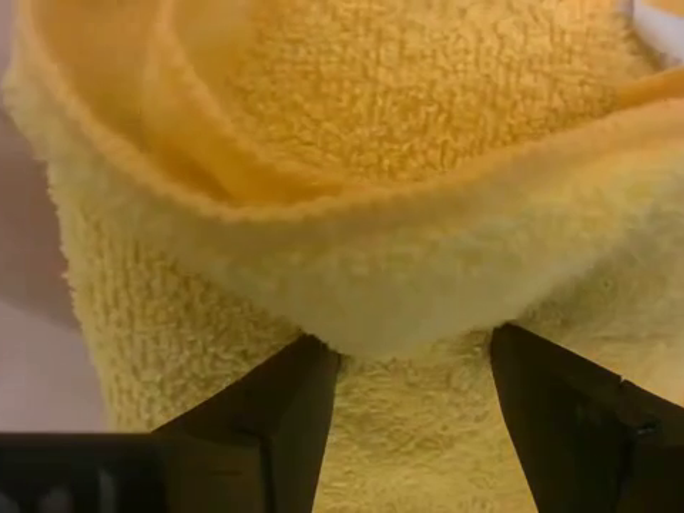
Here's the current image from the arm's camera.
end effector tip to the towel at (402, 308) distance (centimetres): 1.9
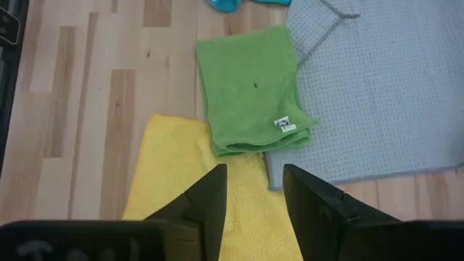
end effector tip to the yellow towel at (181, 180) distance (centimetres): 24.7
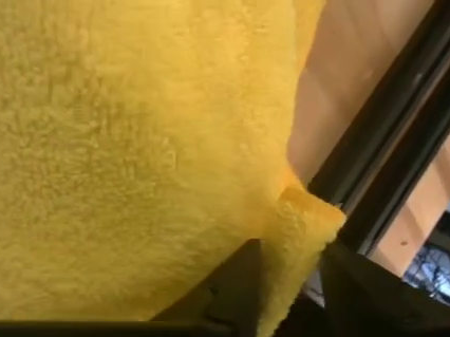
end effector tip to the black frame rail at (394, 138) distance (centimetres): 14.1
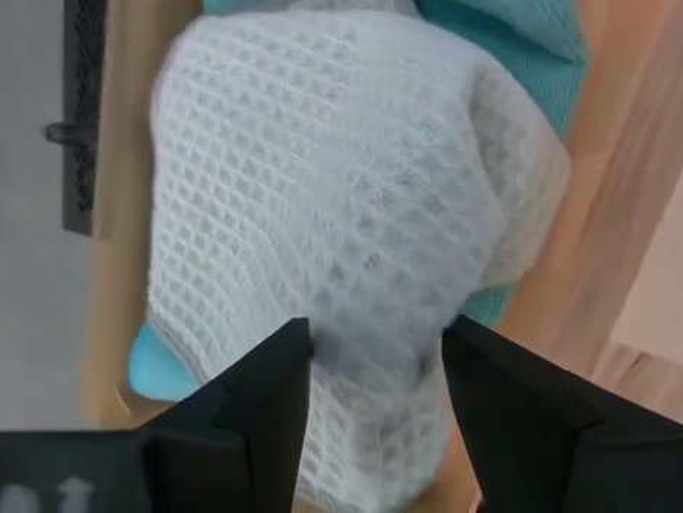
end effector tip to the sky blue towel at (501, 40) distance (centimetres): 11.8
